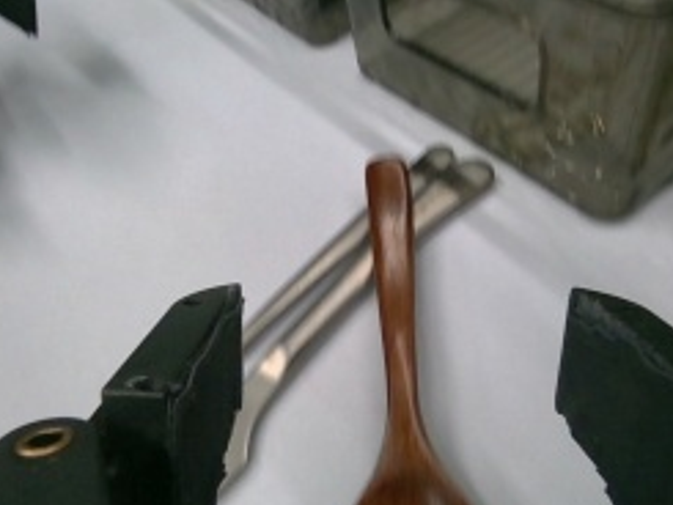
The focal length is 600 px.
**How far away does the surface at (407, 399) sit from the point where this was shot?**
Looks like 0.161 m.

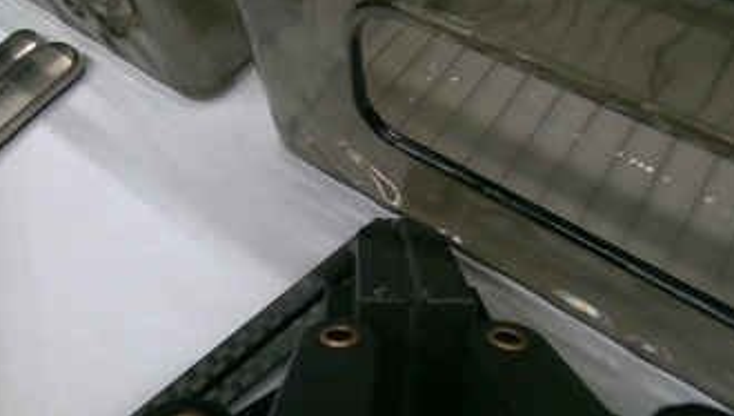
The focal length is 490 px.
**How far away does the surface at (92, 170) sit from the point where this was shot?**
Looks like 0.132 m.

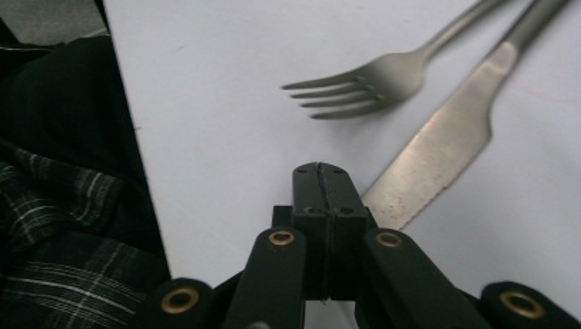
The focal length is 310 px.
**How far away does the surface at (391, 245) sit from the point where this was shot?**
Looks like 0.066 m.

